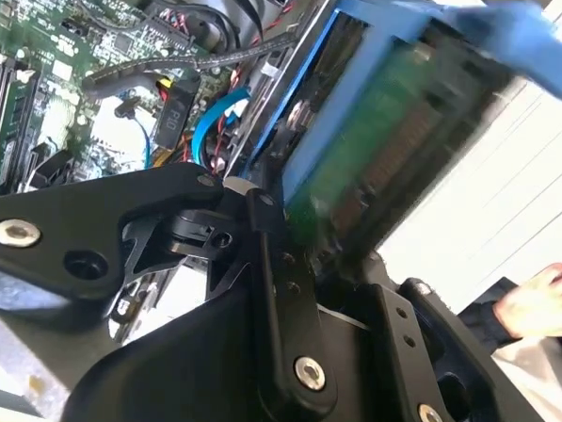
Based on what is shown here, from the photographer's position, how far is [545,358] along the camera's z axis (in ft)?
2.30

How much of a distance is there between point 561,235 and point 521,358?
34.2cm

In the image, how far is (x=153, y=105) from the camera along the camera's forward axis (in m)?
0.32

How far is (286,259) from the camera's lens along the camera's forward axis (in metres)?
0.09

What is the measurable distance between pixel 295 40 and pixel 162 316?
0.19 meters

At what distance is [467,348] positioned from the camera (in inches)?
3.88

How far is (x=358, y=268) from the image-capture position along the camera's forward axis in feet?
0.36

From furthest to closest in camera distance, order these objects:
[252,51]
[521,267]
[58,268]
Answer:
[521,267]
[252,51]
[58,268]

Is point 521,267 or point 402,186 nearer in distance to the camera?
point 402,186

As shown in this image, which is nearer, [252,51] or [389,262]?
[252,51]

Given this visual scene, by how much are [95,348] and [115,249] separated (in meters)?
0.02

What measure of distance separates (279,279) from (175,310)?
180 mm

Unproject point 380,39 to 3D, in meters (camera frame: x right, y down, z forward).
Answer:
(0.032, -0.055, 0.117)

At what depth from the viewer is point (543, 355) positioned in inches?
27.75

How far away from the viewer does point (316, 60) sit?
0.564ft

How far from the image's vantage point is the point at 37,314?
2.49 inches

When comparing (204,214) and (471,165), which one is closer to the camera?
(204,214)

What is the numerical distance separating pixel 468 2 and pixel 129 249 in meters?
0.15

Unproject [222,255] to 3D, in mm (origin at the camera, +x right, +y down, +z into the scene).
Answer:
(-17, 13, 110)

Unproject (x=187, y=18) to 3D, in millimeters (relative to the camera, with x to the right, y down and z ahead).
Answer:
(-71, -147, 281)

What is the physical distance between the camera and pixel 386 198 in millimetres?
97

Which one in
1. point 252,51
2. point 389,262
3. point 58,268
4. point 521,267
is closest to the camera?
point 58,268

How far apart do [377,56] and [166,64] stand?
112 mm
